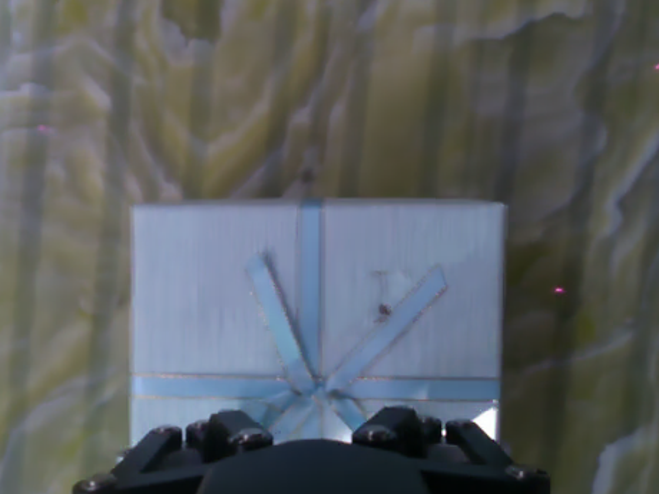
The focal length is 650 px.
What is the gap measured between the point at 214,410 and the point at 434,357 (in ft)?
0.30

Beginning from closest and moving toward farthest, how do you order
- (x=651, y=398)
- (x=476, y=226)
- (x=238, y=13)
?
1. (x=476, y=226)
2. (x=238, y=13)
3. (x=651, y=398)

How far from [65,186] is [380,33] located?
17.6cm

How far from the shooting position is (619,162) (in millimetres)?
329

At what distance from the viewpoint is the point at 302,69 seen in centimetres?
32.3

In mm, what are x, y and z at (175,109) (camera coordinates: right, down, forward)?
(-77, -69, 323)

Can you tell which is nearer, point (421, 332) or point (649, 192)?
point (421, 332)

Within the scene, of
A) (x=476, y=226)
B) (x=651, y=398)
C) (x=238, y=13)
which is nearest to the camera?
(x=476, y=226)

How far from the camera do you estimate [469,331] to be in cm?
26.0

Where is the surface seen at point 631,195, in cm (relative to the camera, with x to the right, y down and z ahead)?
(15.3, -2.6, 33.0)

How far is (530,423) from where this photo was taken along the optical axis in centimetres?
34.0

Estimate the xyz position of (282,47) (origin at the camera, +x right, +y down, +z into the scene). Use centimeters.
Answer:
(-2.3, -9.9, 32.2)

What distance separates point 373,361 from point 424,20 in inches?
6.80

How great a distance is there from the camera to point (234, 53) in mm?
321

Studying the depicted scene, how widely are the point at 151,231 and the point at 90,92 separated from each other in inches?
4.31

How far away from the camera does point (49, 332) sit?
331mm

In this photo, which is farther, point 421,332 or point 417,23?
point 417,23

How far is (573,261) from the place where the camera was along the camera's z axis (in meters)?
0.33

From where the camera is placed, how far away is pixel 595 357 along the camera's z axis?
33.8cm

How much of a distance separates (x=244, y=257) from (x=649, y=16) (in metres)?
0.24

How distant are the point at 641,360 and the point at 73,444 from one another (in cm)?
29.7

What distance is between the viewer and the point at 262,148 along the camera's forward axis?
326 mm
